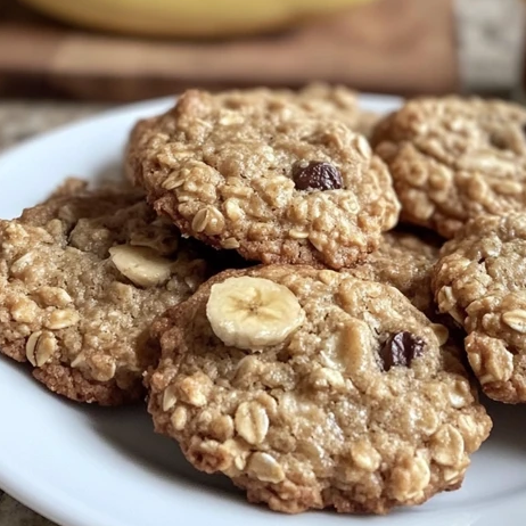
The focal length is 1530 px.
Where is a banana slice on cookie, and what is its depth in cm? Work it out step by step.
Location: (253, 312)
Edges: (206, 307), (303, 317)
Size in pixels = √((303 - 206)² + (317 - 307)²) = 98 px
Physical size ≈ 2.3 cm
Distance from the camera = focal length × physical size / size in pixels = 1530 × 2.3 / 98 = 35.9 cm
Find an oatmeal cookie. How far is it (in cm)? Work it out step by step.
Location: (314, 392)
Edges: (161, 347), (482, 440)
Size in pixels = √((482 - 161)² + (440 - 347)²) = 334 px
Physical size ≈ 7.6 cm
Distance from the camera = focal length × physical size / size in pixels = 1530 × 7.6 / 334 = 34.8 cm
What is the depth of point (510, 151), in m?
0.45
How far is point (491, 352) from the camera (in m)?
0.36
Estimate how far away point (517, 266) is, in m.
0.38
